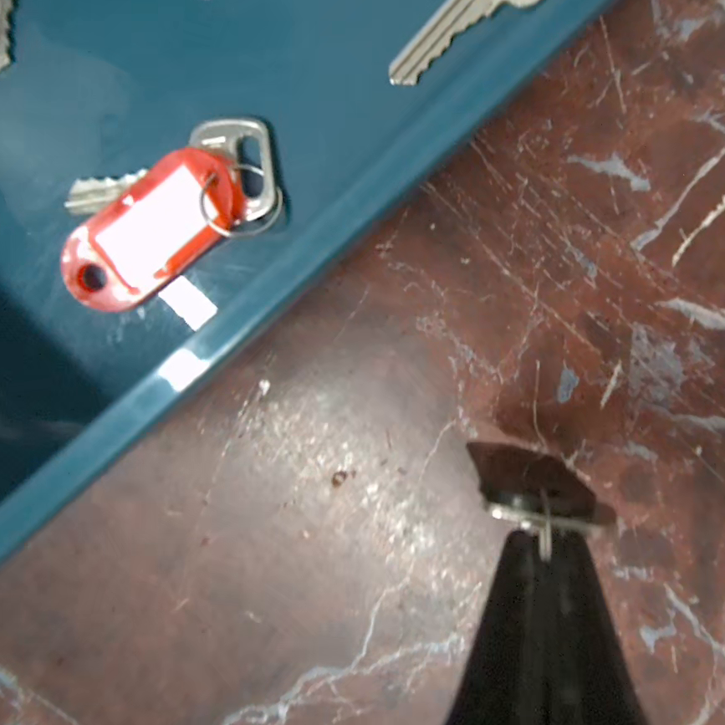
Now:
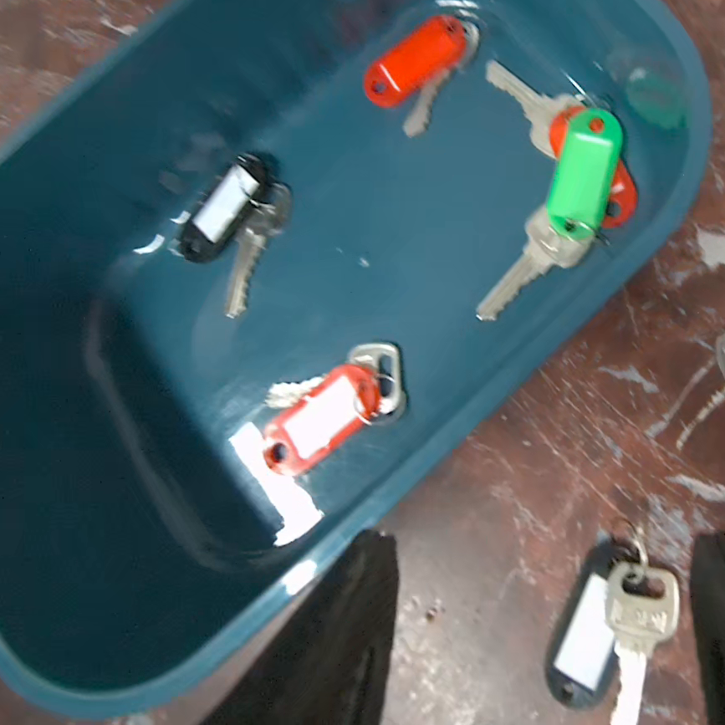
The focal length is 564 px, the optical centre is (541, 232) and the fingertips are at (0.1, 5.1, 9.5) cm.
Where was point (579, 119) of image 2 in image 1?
out of view
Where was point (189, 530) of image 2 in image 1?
out of view
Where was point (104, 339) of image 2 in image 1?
out of view
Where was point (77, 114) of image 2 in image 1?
out of view
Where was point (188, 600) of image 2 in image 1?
out of view
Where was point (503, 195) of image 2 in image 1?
out of view
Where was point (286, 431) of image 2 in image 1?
[100, 247]
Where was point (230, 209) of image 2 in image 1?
out of view
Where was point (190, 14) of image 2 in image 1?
out of view
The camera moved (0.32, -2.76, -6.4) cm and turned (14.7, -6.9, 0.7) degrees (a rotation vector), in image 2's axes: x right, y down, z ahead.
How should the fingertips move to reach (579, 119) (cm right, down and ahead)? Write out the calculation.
Match in image 1: out of view, so can't triangulate
Estimated depth ~ 22.1 cm
Right of the camera ~ 1.5 cm
Down from the camera ~ -4.1 cm
Offset = (right, down, depth) - fingertips = (1.5, -4.1, 22.1) - (0.1, 5.1, 9.5) = (1.4, -9.2, 12.6) cm
Between the fingers? no
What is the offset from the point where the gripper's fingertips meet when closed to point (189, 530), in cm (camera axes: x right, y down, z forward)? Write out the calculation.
Match in image 1: out of view, so can't triangulate
Estimated depth ~ 20.2 cm
Right of the camera ~ -12.6 cm
Down from the camera ~ 10.0 cm
Offset = (right, down, depth) - fingertips = (-12.6, 10.0, 20.2) - (0.1, 5.1, 9.5) = (-12.7, 4.9, 10.7) cm
Between the fingers? no
